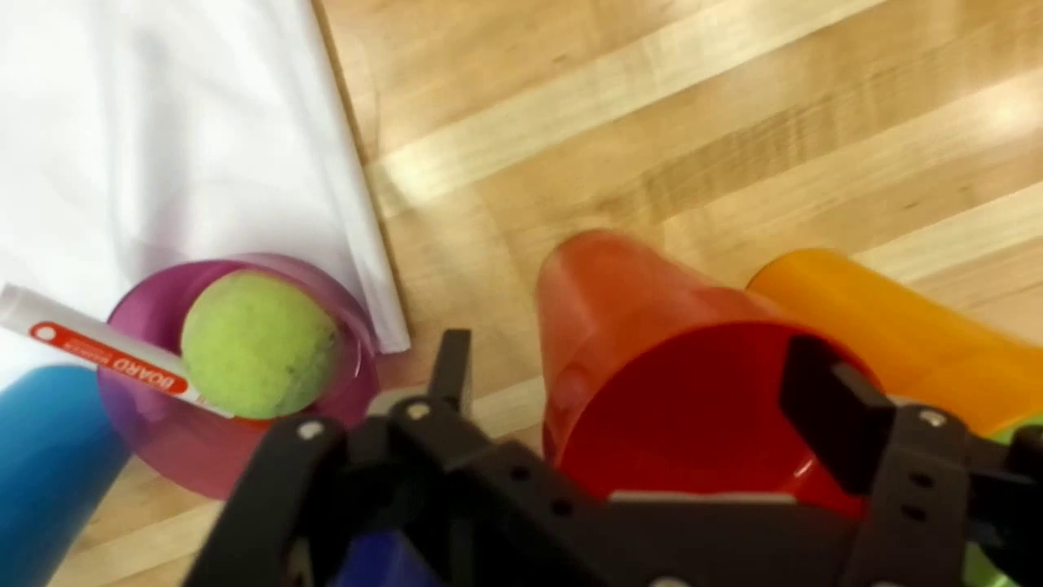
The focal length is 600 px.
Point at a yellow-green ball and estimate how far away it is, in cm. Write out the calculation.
Position in the image: (262, 341)
Edges: (194, 302), (321, 393)
Size in the image = √((321 − 194)² + (393 − 302)²) = 156 px
Physical size ≈ 6.0 cm
Depth = focal length × physical size / size in the image = 600 × 6.0 / 156 = 23.1 cm
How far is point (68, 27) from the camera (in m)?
0.246
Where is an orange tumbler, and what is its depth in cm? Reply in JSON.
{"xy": [943, 361], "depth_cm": 17.8}
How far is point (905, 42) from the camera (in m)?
0.252
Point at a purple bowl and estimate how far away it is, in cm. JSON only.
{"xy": [193, 445], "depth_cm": 28.0}
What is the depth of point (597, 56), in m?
0.254
